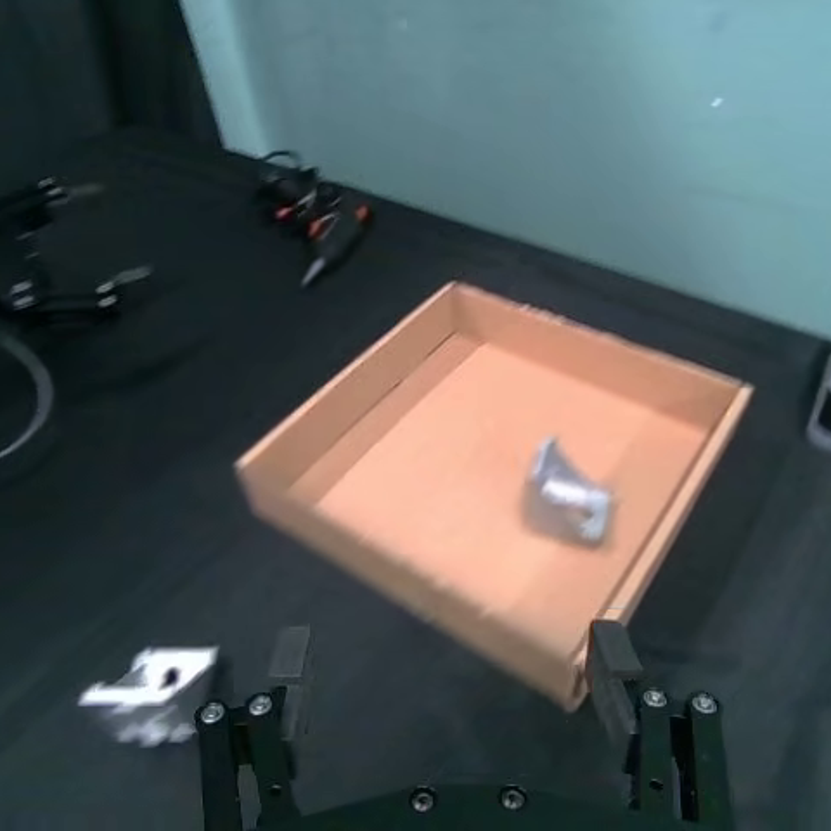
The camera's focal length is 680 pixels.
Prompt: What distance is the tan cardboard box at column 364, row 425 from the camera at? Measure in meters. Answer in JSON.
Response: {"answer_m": 0.427}

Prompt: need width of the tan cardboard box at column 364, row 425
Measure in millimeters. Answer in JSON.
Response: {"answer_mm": 203}

